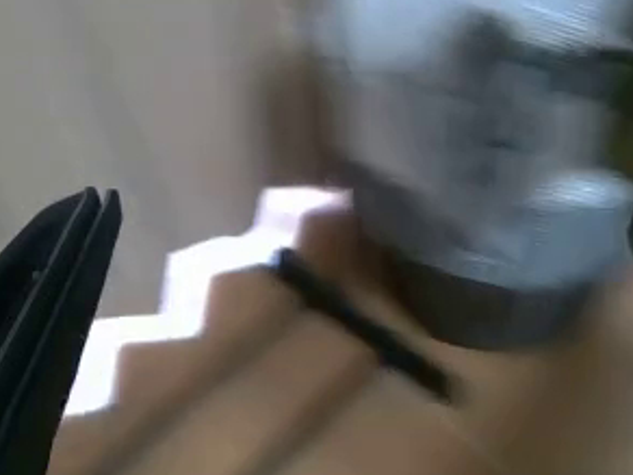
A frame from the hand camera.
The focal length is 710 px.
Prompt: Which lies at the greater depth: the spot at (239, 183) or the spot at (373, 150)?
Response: The spot at (239, 183)

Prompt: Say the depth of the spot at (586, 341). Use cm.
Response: 102.9 cm

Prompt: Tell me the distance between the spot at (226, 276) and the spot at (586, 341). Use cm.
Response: 55.9 cm

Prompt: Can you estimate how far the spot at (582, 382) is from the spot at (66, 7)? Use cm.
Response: 81.0 cm

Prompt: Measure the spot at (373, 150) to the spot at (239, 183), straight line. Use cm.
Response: 32.9 cm

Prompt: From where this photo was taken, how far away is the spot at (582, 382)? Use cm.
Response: 98.7 cm

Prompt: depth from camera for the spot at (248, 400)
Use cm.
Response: 101.1 cm

